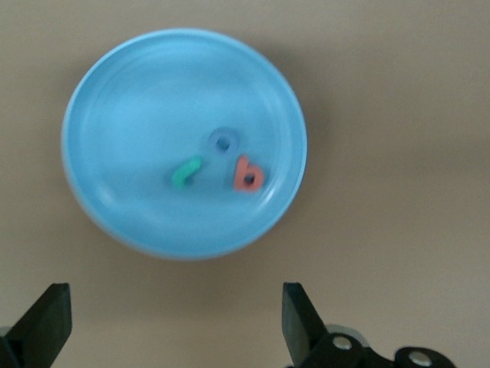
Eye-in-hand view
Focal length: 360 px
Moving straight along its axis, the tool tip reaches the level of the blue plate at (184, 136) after 0.147 m.
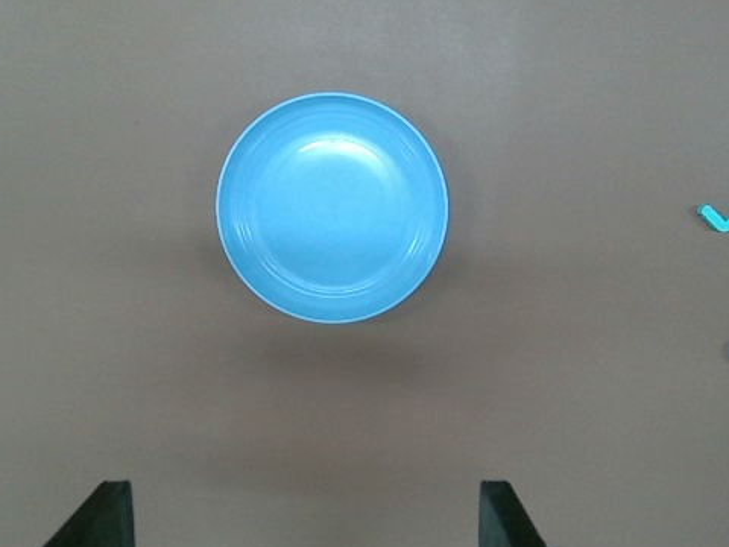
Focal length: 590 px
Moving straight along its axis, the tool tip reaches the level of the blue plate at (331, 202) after 0.363 m.
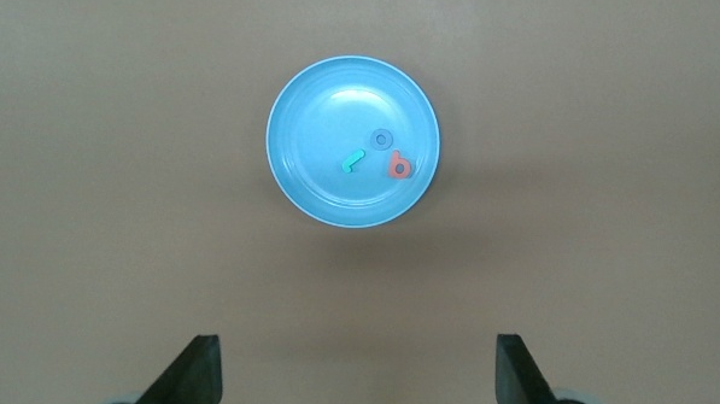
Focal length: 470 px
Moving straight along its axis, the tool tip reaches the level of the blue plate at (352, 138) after 0.391 m.
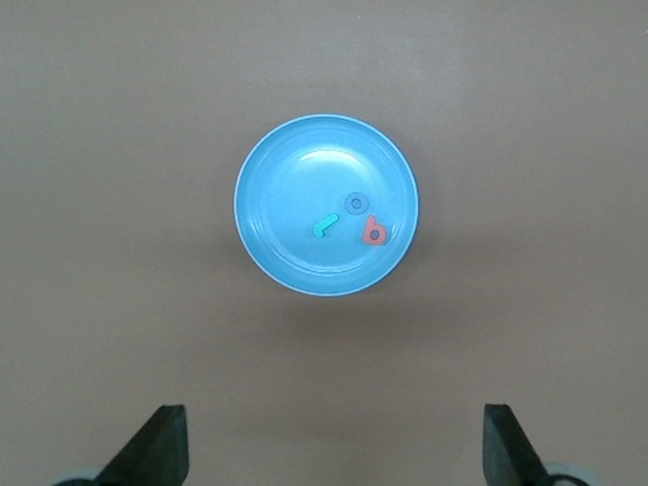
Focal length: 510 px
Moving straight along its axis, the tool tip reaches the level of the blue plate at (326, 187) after 0.400 m.
